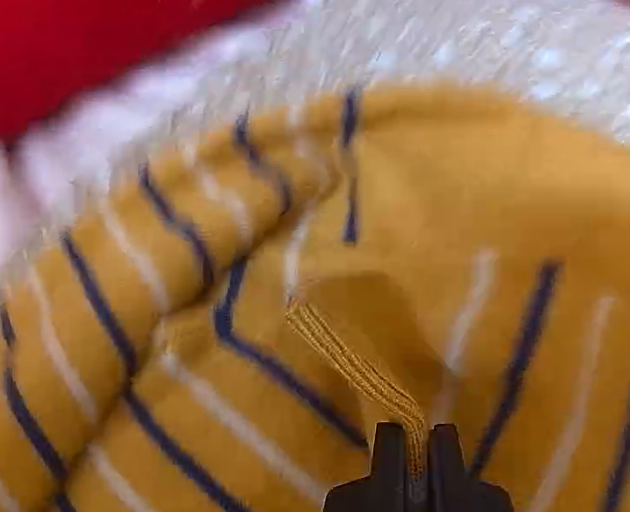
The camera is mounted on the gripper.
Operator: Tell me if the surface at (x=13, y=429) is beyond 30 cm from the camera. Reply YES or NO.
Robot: NO.
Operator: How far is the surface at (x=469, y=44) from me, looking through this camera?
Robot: ~30.4 cm.
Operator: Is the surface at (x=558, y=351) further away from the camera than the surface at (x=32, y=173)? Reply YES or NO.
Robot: NO.
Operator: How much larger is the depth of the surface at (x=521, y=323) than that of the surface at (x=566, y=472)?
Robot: ~3.1 cm.
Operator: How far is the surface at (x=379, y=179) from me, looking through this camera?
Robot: ~20.6 cm.
